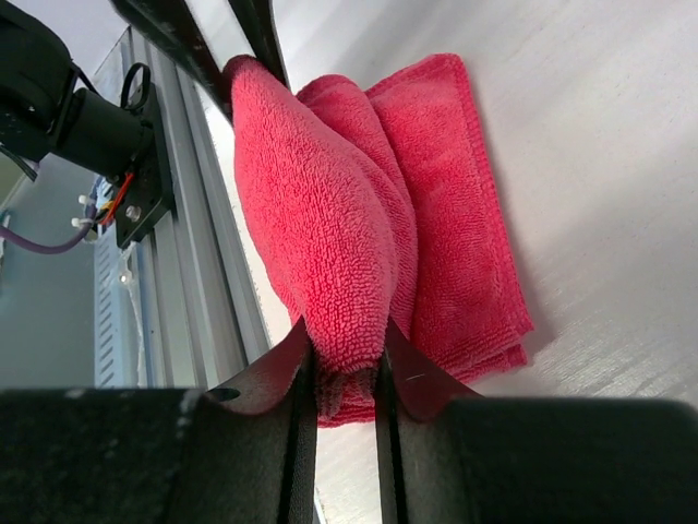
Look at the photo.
- The spot at pixel x=504, y=68 — depth, in centimeters? Answer in JSON.
- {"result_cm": 18.5}
- Tell me how far into the scene the spot at pixel x=399, y=166 sits, measured from the camera. Give it in centimeters. Answer in JSON.
- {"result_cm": 19.3}
- Quick one: depth of the spot at pixel x=312, y=276, in centimeters? Answer in JSON.
- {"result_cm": 12.3}
- From where the camera stands, is the spot at pixel x=622, y=274 or the spot at pixel x=340, y=360 closer? Answer in JSON.
- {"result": "spot at pixel x=340, y=360"}
- I'm wondering how far the spot at pixel x=504, y=68 is from the spot at pixel x=312, y=276. Give it in centimeters. Answer in JSON.
- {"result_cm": 13.4}
- which is deeper the spot at pixel x=539, y=161 or the spot at pixel x=351, y=231
Answer in JSON.
- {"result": "spot at pixel x=539, y=161"}
